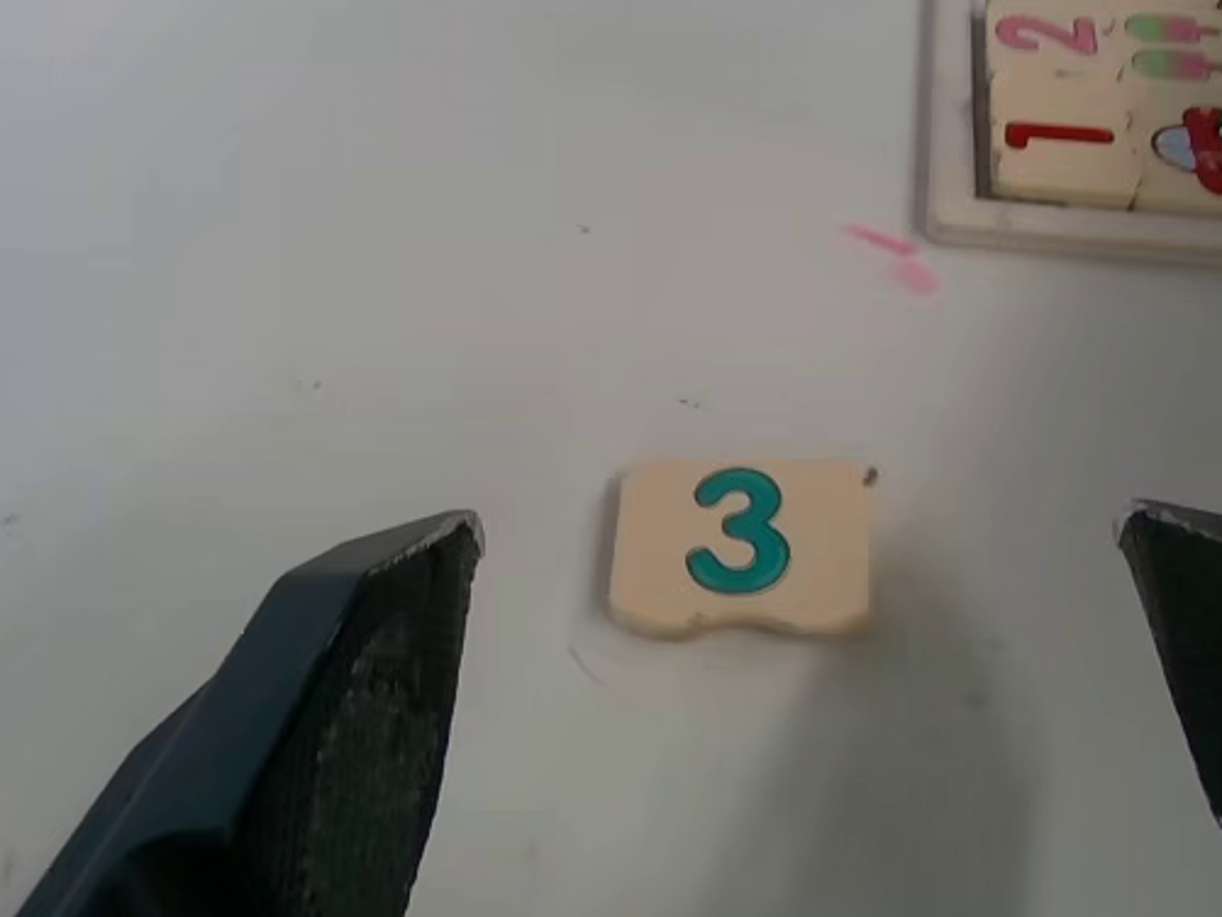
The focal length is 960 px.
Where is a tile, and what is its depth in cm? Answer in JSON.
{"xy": [757, 542], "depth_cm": 13.4}
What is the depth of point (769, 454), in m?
0.147
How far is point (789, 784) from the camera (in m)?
0.117
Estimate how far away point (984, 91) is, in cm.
20.4
